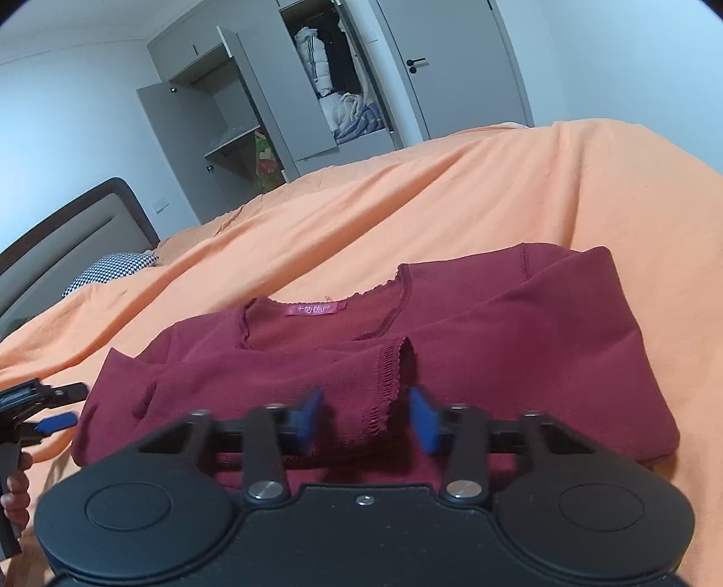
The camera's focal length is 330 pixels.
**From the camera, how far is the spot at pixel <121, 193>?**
1.649 meters

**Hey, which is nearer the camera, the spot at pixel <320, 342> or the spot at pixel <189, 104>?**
the spot at pixel <320, 342>

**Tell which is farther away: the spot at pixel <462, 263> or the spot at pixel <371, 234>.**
the spot at pixel <371, 234>

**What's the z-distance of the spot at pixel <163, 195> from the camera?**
2.237 meters

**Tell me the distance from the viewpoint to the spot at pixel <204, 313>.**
0.380 meters

